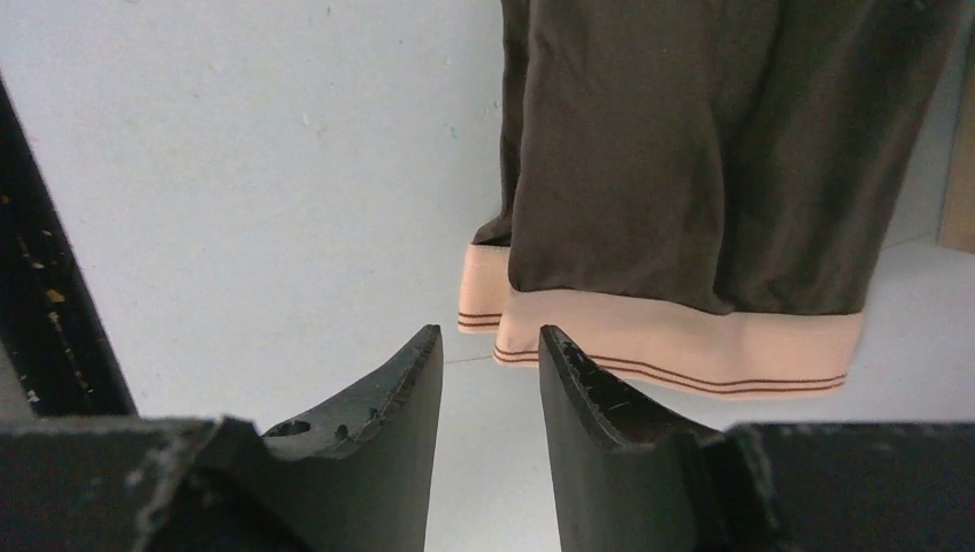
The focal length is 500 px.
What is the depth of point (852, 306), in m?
0.186
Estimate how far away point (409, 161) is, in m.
0.180
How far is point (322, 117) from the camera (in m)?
0.175
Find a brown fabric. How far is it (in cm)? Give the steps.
Location: (705, 150)
Endpoints: (501, 157), (907, 157)
Size in pixels = 907 − 501 = 406 px
Actual size ≈ 14.1 cm
Depth = focal length × actual size ÷ size in pixels = 500 × 14.1 ÷ 406 = 17.4 cm
